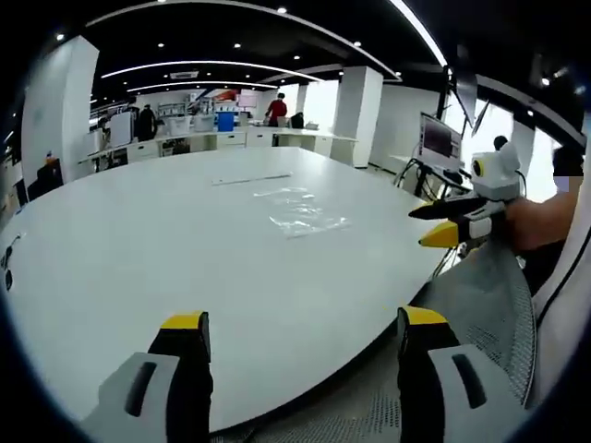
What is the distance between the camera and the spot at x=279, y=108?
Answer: Around 153.0 inches.
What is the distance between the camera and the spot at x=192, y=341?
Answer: Around 2.7 inches.
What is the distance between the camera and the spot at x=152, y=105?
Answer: Around 171.1 inches.
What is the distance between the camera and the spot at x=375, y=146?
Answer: Around 182.5 inches.
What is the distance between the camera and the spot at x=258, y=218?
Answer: Around 16.6 inches.
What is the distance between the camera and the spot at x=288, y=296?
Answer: Around 9.9 inches.
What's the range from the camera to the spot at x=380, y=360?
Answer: Around 6.9 inches.
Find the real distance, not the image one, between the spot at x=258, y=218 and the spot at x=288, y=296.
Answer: Around 8.5 inches.
